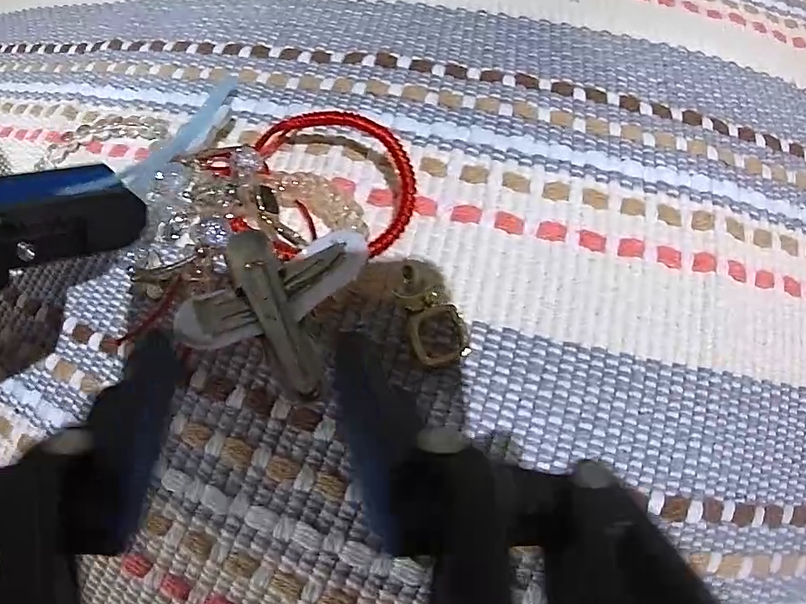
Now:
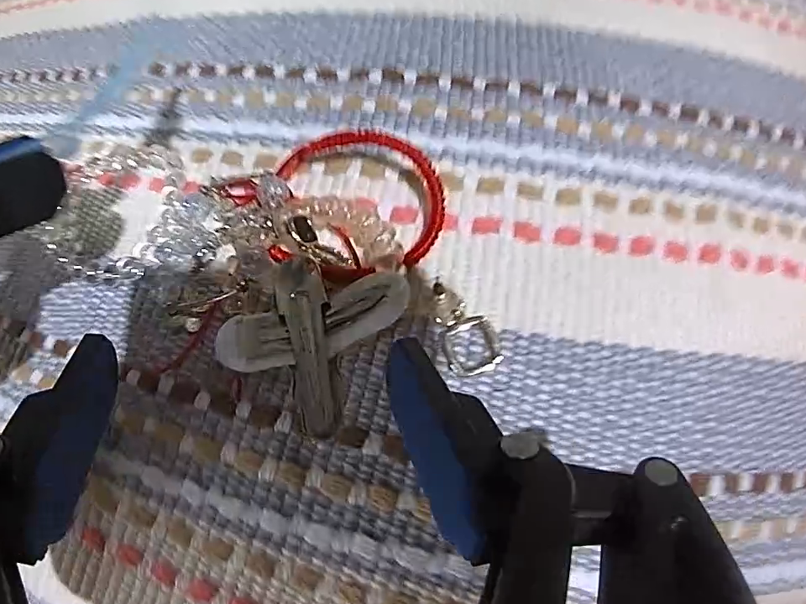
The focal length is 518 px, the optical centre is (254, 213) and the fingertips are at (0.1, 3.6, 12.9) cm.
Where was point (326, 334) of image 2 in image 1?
[288, 310]
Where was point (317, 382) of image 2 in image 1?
[281, 361]
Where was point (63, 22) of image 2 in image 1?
out of view
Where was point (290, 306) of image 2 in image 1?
[246, 277]
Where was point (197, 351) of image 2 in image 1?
[160, 319]
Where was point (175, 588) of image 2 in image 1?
[110, 560]
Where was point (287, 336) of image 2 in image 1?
[248, 309]
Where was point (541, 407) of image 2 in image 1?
[509, 407]
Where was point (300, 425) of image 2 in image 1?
[253, 402]
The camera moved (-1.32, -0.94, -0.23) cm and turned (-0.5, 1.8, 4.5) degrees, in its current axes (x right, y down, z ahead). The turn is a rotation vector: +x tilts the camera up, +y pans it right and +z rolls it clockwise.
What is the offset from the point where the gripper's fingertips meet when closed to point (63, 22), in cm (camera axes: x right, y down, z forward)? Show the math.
Match in image 1: out of view, so can't triangulate
Depth by eye: about 27.8 cm
Right of the camera: about -11.4 cm
Down from the camera: about -11.4 cm
From the fingertips = (right, down, depth) - fingertips = (-11.4, -11.4, 27.8) - (0.1, 3.6, 12.9) = (-11.5, -15.0, 14.9) cm
If I closed now, would that point be between the fingertips? no
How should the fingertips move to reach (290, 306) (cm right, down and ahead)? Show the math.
Match in image 1: (246, 277)
Lens distortion: small
Without the rotation = (246, 277) rotated by (0.5, -1.8, -4.5) degrees = (235, 274)
Shift in x = 235 - 290 = -55 px
Pixels from centre = 235 - 254 = -19 px
Depth = (focal length * move right - pixels from centre * move ahead) / shift = (518 * (-1.32) - (-19) * (-0.23)) / (-55) = (-683.76 - 4.37) / (-55) = -688.13 / (-55) = 12.5 cm
Right of the camera = (x - centre x) * depth / focal length = (290 - 254) * 12.5 / 518 = 0.9 cm
Down from the camera = (y - centre y) * depth / focal length = (306 - 213) * 12.5 / 518 = 2.2 cm
From the fingertips = (right, down, depth) - fingertips = (0.9, 2.2, 12.5) - (0.1, 3.6, 12.9) = (0.8, -1.4, -0.4) cm
If I closed now, would that point be between the fingertips? maybe
